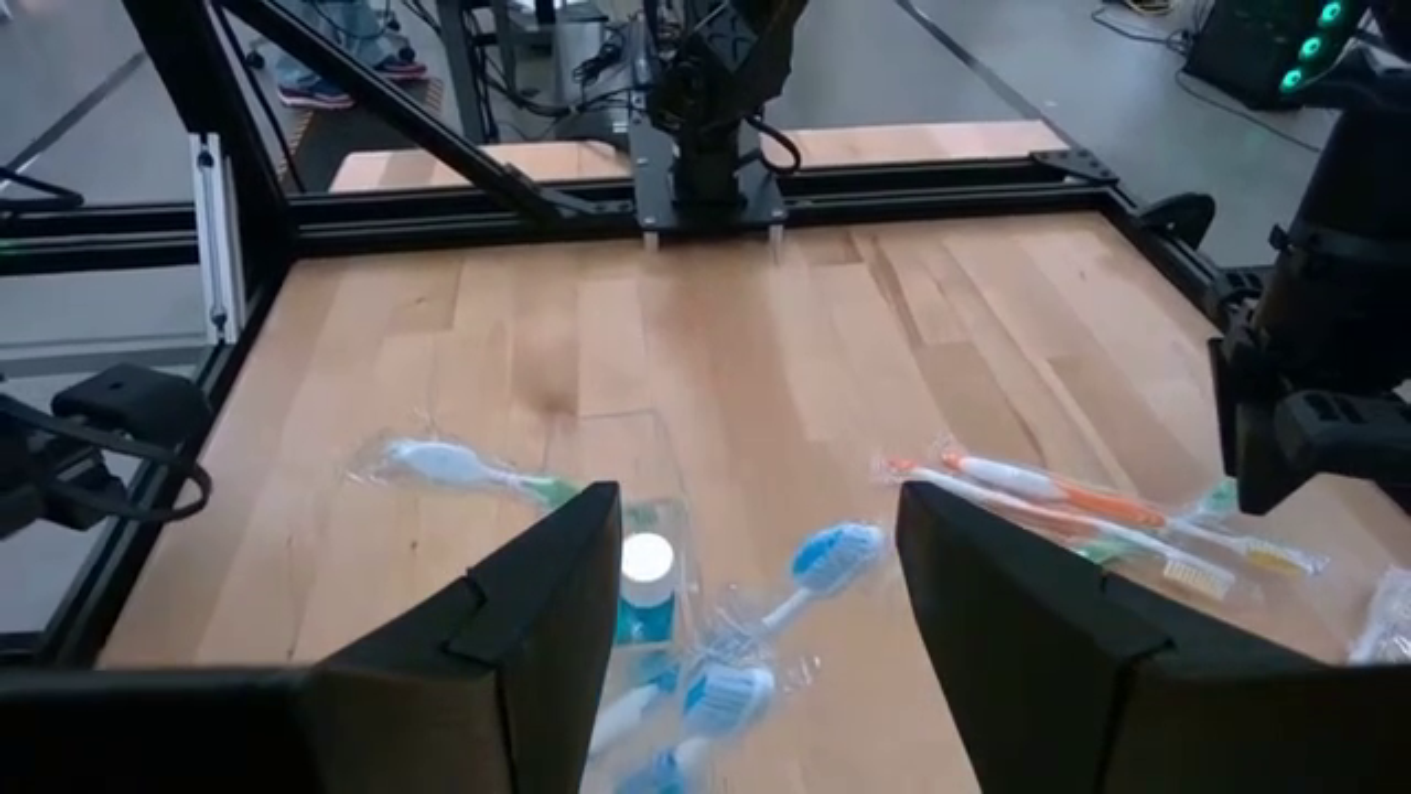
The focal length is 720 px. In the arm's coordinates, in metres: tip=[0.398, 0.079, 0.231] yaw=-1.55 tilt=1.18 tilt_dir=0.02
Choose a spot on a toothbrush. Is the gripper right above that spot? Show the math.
Toothbrush: at (733, 691)
Spot straight below the gripper: (754, 701)
Gap right in the picture ≈ -0.005 m
Gap up in the picture ≈ 0.003 m
Picture right, in the arm's axes = (cos(yaw), sin(yaw)) = (cos(-1.55), sin(-1.55)) = (0.021, -1.000)
Picture up, in the arm's axes = (-sin(yaw), cos(yaw)) = (1.000, 0.021)
Move = gap right * picture right + gap up * picture up = -0.005 * (0.021, -1.000) + 0.003 * (1.000, 0.021) = (0.003, 0.005) m
Goal = tip + move = (0.398, 0.079) + (0.003, 0.005) = (0.401, 0.084) m
Length of the move = sqrt(0.003^2 + 0.005^2) = 0.006 m
Lined up (within 0.02 m)? 0.006 < 0.02, so yes
